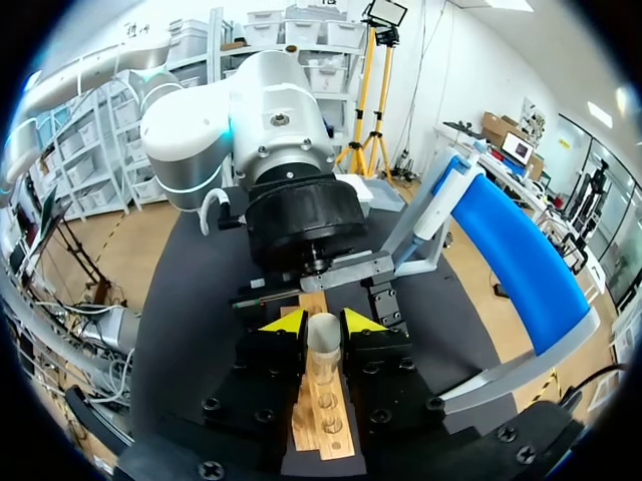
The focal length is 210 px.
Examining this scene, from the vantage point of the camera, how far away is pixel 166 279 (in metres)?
0.360

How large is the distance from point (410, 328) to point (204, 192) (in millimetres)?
393

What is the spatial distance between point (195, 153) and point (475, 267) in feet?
6.378

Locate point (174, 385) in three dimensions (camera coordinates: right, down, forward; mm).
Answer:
(-247, 246, 209)

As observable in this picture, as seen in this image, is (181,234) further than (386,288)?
Yes

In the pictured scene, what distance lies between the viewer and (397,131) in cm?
221.5

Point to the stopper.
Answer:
(323,336)

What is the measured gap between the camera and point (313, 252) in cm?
10.8

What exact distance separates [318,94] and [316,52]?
42.9 centimetres

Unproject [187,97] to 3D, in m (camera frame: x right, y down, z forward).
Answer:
(-0.143, -0.142, 0.149)

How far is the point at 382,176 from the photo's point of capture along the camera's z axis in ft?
7.716

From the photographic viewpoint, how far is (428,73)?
1.712m

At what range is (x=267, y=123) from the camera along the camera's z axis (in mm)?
154

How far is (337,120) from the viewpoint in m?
2.039

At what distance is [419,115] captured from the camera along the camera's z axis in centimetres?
209.6

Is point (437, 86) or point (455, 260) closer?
point (455, 260)

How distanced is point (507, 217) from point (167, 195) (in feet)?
1.368

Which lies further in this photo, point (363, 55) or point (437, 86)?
point (437, 86)
